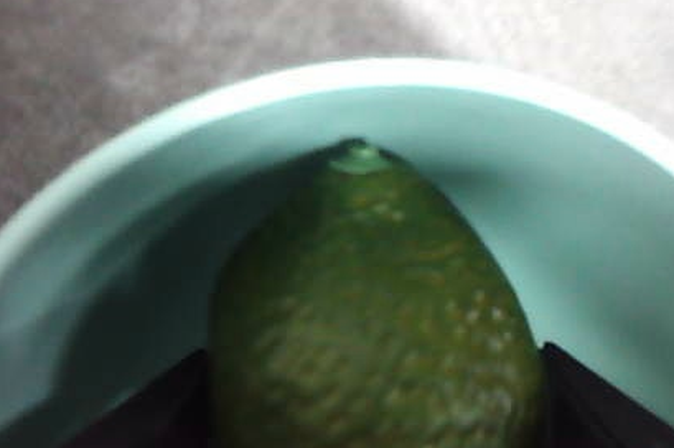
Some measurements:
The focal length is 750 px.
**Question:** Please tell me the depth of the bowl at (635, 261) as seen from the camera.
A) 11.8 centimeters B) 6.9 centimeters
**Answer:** A

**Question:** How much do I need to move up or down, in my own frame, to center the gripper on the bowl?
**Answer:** 1.9 centimeters up.

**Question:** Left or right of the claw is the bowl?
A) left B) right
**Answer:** B

